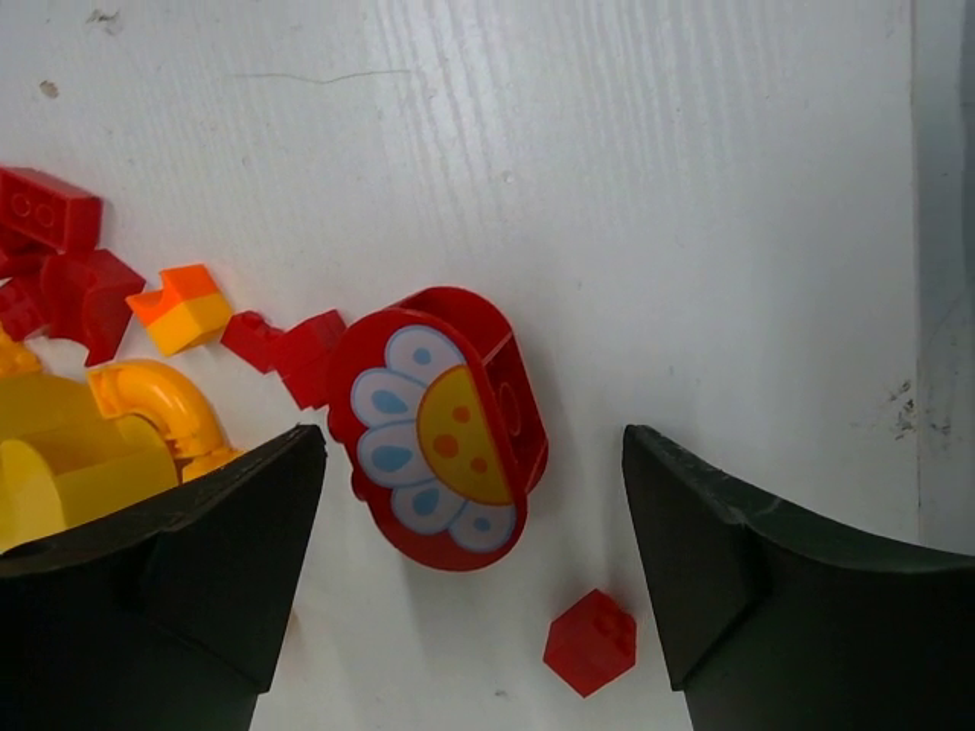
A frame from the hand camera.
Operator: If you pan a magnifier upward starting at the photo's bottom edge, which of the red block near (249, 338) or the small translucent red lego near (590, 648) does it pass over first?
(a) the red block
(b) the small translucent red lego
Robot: b
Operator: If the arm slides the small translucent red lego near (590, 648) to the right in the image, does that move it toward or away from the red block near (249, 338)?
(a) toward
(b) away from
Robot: b
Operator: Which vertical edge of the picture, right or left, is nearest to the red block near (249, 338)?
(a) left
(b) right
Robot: a
